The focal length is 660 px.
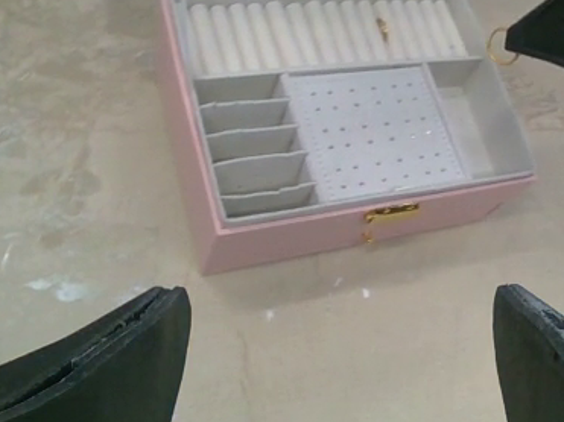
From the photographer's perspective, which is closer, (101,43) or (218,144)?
(218,144)

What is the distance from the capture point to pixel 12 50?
0.474 metres

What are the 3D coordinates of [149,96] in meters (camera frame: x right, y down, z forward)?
(-0.093, -0.083, 0.485)

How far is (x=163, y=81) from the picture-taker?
1.536 feet

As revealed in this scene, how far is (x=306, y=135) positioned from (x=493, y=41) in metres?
0.277

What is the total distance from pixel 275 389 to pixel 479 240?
7.82 inches

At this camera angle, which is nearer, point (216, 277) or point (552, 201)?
point (216, 277)

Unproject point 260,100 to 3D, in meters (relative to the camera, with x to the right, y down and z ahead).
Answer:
(-0.012, -0.069, 0.413)

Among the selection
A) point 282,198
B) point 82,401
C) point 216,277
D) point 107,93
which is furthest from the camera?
point 107,93

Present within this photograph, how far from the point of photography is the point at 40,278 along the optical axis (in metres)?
0.421

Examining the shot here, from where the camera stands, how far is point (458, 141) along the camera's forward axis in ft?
1.572

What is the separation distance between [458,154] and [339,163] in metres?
0.087

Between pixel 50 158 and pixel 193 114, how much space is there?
0.115 meters

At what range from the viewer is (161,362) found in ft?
0.438

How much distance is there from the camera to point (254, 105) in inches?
16.23

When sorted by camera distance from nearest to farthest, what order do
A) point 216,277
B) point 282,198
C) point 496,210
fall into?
point 282,198 < point 216,277 < point 496,210

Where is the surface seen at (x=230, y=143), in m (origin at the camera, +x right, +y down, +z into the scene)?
(-0.030, -0.041, 0.403)

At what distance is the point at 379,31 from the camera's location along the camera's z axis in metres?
0.472

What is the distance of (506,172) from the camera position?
463 millimetres

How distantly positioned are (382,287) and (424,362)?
0.197 ft

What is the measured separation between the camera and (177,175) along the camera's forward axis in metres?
0.466

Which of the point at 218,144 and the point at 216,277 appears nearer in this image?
the point at 218,144

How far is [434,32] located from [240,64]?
0.156 metres
